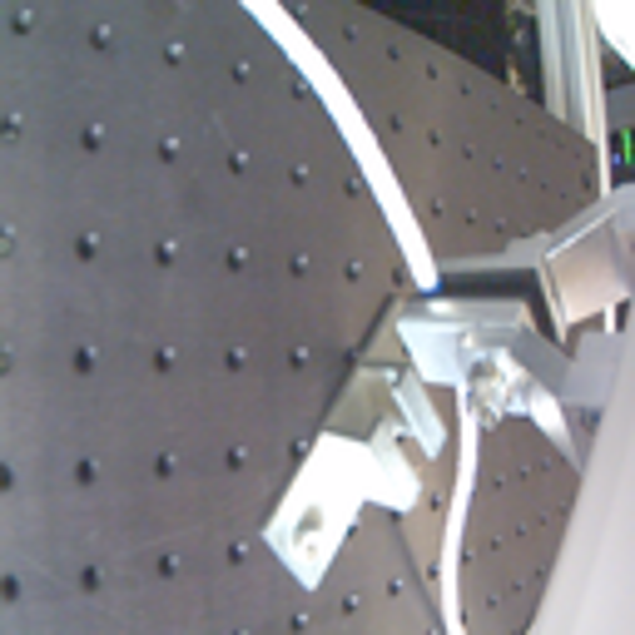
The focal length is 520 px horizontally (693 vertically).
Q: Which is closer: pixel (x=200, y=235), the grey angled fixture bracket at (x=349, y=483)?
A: Pixel (x=200, y=235).
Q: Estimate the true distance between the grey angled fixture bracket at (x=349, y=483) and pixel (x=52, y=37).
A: 153mm.
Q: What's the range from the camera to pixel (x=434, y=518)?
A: 222mm.
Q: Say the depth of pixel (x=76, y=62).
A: 140mm.
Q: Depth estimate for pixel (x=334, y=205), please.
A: 194mm.
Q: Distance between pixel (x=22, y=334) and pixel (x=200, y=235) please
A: 60mm.
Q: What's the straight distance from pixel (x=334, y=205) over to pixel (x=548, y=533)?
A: 205mm.
